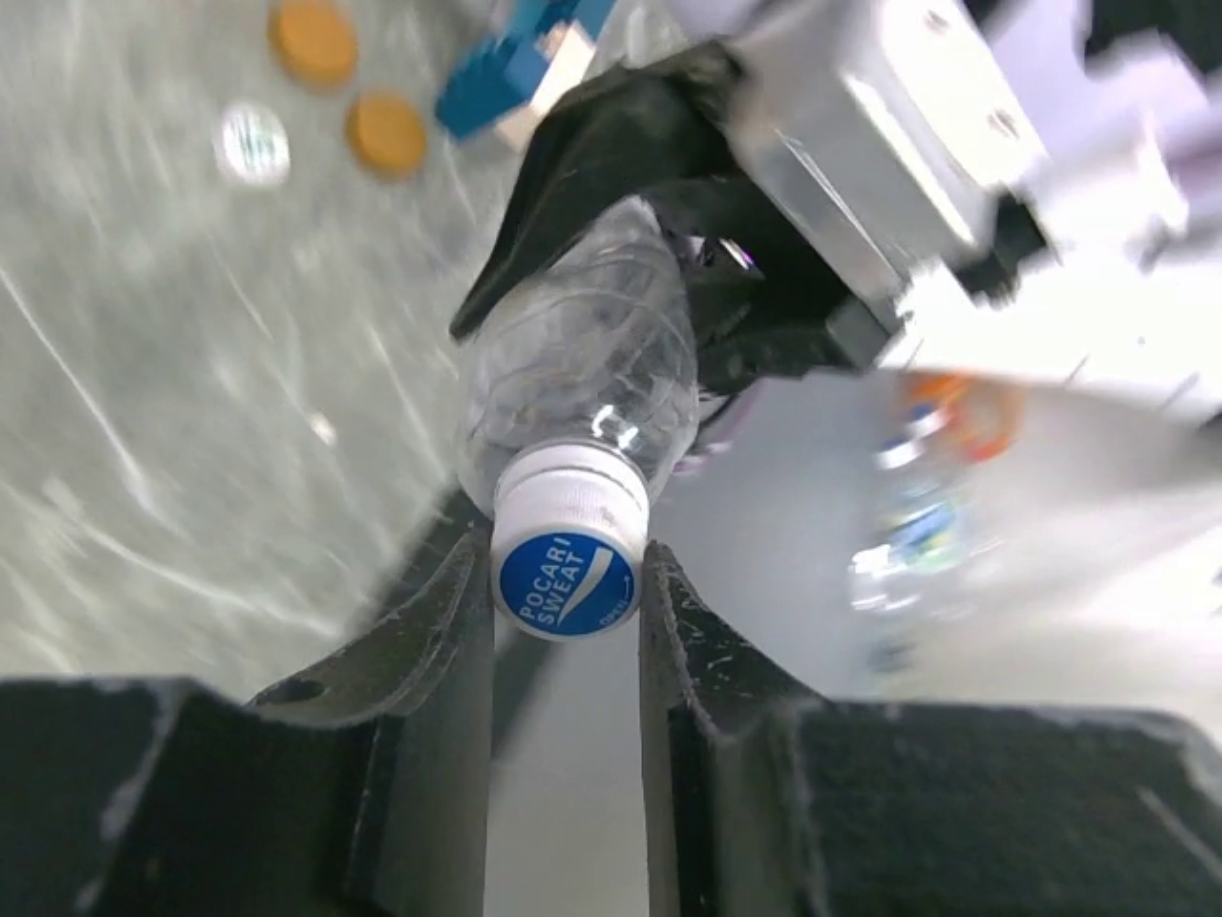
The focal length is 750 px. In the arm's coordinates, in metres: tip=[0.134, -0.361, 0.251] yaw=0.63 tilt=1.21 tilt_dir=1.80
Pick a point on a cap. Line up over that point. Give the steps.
Cap: at (569, 507)
Going straight down, the gripper lands at: (200, 561)
Offset right in the image: about -0.015 m, after correcting for the viewing angle (in raw pixels, the point is right of the landing spot)
Offset up in the image: about 0.007 m
Image right, in the arm's axes = (cos(yaw), sin(yaw)) = (cos(0.63), sin(0.63)) = (0.808, 0.589)
Image up, in the arm's axes = (-sin(yaw), cos(yaw)) = (-0.589, 0.808)
Move = offset right * image right + offset up * image up = -0.015 * (0.808, 0.589) + 0.007 * (-0.589, 0.808) = (-0.016, -0.003) m
New position = tip + move = (0.134, -0.361) + (-0.016, -0.003) = (0.118, -0.364) m
Length of the move = sqrt((-0.016)^2 + (-0.003)^2) = 0.016 m
Lined up before moving (within 0.02 m)? 0.016 < 0.02, so yes
